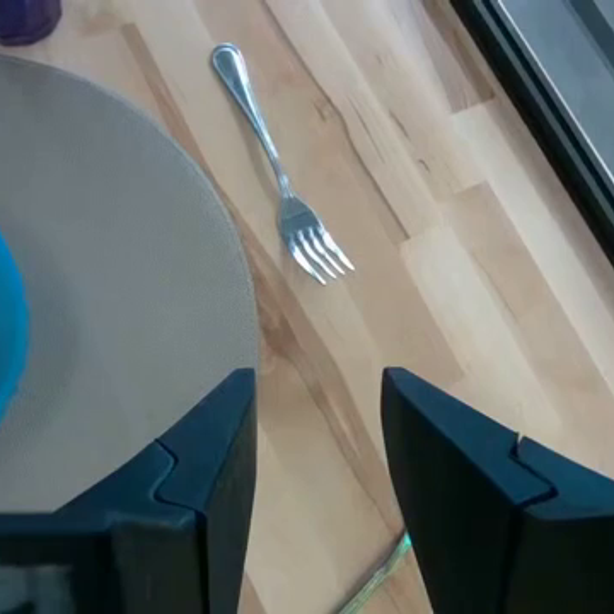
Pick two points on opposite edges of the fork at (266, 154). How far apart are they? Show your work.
Actual size ≈ 17.7 cm
Edge pixels: (213, 54), (331, 277)
Size in the image = √((331 - 213)² + (277 - 54)²) = 252 px
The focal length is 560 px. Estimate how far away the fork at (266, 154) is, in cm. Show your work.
Distance from the camera = focal length × actual size / size in the image = 560 × 17.7 / 252 = 39.3 cm
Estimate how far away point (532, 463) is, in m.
0.07
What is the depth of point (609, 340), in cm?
37.5
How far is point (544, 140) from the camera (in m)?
0.40
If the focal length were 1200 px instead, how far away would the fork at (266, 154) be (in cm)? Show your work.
Distance from the camera = focal length × actual size / size in the image = 1200 × 17.7 / 252 = 84.3 cm
